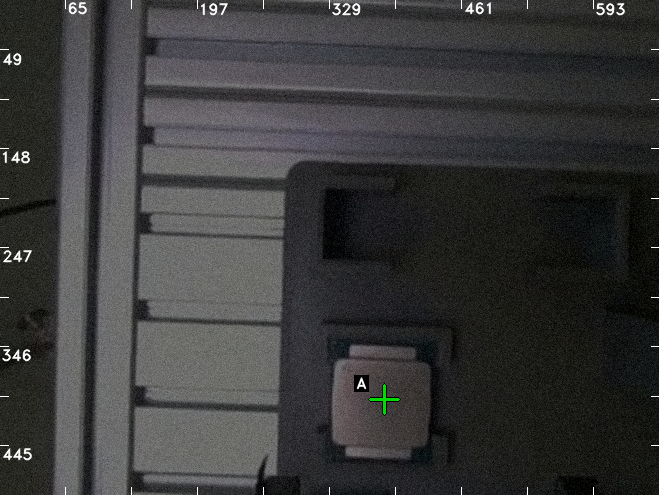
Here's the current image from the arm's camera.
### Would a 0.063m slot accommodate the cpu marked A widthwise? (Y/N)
Y

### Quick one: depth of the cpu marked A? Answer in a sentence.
From the lens, the cpu marked A is about 0.320m away.

